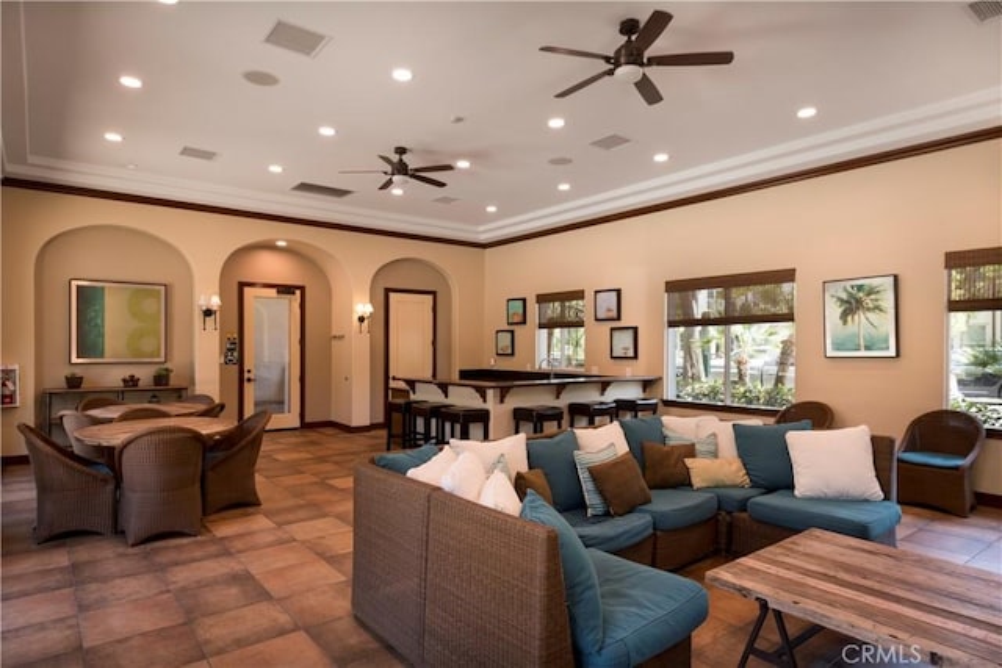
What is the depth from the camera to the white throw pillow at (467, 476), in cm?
272.3
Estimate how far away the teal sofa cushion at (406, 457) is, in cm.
315.6
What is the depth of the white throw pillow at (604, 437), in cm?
395.2
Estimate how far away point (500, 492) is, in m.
2.535
